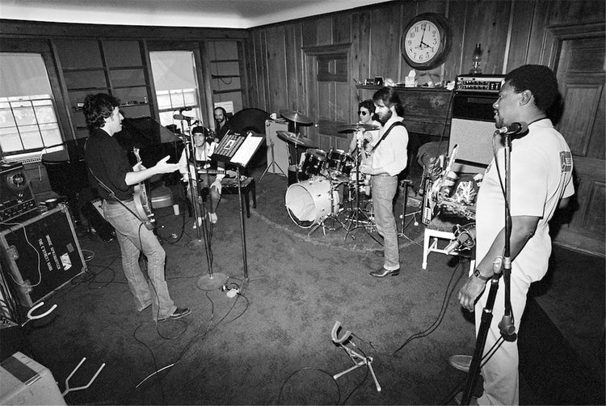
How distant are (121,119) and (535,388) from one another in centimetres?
371

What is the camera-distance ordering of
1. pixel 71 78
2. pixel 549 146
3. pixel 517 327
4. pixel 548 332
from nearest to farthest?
pixel 549 146 < pixel 517 327 < pixel 548 332 < pixel 71 78

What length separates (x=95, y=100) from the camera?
253cm

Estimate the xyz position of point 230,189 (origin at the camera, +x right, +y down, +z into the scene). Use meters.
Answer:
(-1.12, -0.21, 5.16)

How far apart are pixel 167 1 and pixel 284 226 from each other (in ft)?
14.8

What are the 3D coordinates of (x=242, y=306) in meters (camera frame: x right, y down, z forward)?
(-0.59, 1.01, 3.26)

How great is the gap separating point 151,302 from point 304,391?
178 cm

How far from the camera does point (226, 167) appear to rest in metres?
5.32

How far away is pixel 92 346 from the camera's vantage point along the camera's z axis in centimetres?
284

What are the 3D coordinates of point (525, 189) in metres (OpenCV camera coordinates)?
(1.05, -0.06, 1.58)

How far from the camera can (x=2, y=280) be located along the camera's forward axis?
9.59 ft

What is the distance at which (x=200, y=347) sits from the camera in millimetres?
2783

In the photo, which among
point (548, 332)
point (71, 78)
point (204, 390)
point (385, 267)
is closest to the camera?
point (204, 390)

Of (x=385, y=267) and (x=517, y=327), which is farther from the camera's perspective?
(x=385, y=267)

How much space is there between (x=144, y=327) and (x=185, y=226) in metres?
2.17

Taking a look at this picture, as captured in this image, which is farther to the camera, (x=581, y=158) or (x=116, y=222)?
(x=581, y=158)

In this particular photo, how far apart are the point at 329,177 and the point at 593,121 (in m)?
3.06

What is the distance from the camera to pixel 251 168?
24.8 feet

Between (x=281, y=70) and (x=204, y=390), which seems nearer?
(x=204, y=390)

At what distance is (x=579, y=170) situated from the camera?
390 centimetres

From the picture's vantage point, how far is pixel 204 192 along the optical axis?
4.92 meters

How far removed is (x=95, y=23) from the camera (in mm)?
6309

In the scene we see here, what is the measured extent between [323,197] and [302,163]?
123 centimetres
